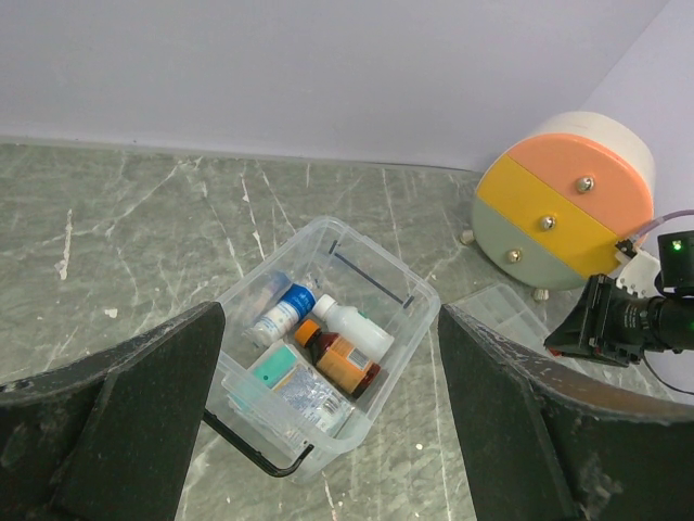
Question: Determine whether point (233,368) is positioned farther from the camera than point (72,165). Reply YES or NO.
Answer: NO

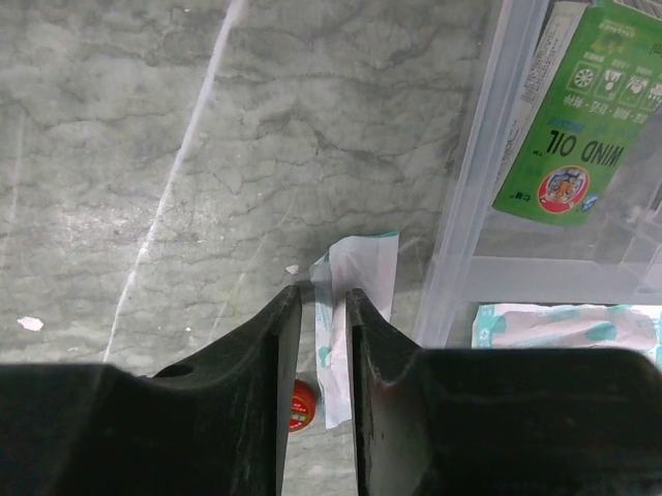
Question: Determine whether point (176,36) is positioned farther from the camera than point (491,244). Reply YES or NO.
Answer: NO

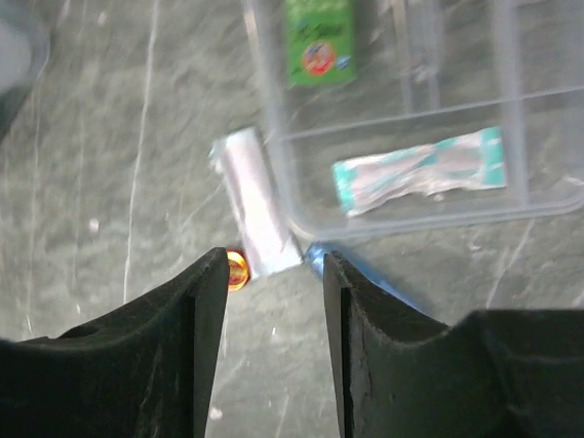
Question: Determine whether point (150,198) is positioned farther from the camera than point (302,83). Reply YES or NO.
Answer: YES

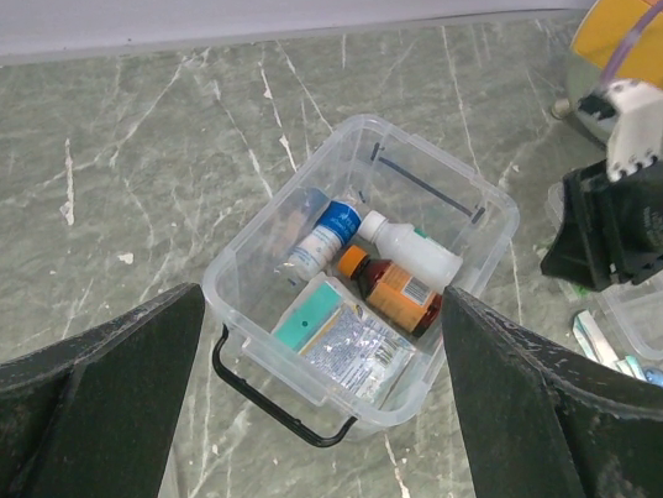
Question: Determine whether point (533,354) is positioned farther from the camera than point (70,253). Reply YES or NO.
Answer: NO

